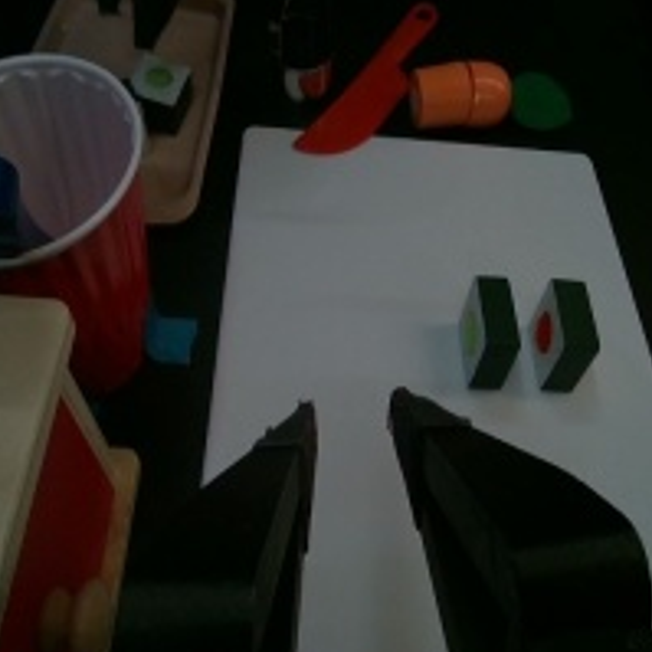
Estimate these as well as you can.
Question: What depth would a depth sensor at the camera report for the orange toy food at (466, 90)?
Answer: approx. 34.5 cm

Question: Is the white board at (368, 280) nearer the camera than the surface at (434, 525), or is it the reverse?
Answer: the surface at (434, 525)

Question: Which is more close to camera, the surface at (476, 135) or the surface at (198, 447)?
Answer: the surface at (198, 447)

Question: Judging from the image, how far is the white board at (368, 280) from the orange toy food at (466, 90)?
Answer: approx. 13.2 cm

Question: Which is nearer to us in this shot, the red knife at (368, 90) or the surface at (466, 342)?
Answer: the surface at (466, 342)

Question: What distance separates the surface at (519, 312) from the camera?
Answer: approx. 29.2 cm

Question: please estimate depth for the surface at (18, 381)
Answer: approx. 15.4 cm

